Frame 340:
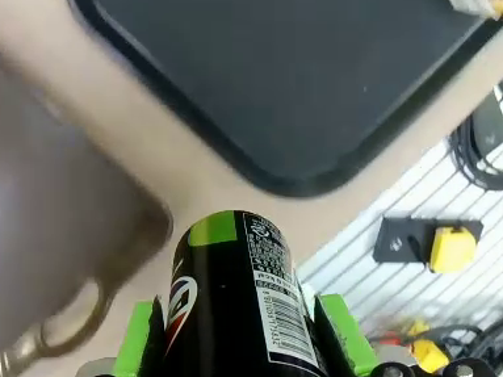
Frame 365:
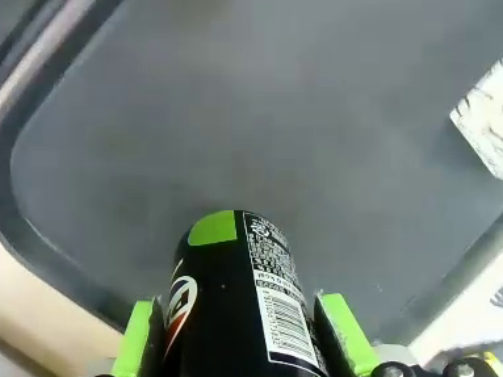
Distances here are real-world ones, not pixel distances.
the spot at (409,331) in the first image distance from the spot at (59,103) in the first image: 570 millimetres
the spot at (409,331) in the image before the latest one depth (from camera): 652 millimetres
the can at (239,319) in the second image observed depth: 120 millimetres
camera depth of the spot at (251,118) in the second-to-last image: 340 millimetres
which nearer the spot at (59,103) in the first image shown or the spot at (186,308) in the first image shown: the spot at (186,308) in the first image shown
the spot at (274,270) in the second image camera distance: 147 millimetres
